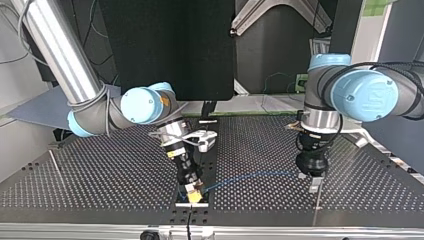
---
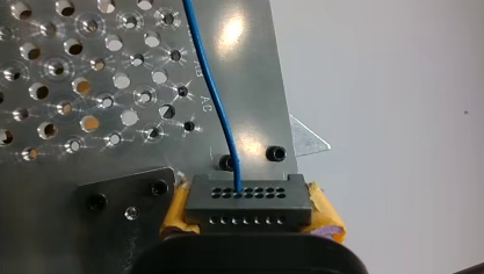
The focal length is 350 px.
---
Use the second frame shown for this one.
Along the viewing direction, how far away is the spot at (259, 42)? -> about 21.1 cm
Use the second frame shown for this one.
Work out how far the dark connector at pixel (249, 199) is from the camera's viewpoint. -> about 11.6 cm
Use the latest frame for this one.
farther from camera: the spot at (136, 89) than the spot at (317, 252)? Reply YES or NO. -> YES
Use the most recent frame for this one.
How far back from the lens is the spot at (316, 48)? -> about 24.4 cm
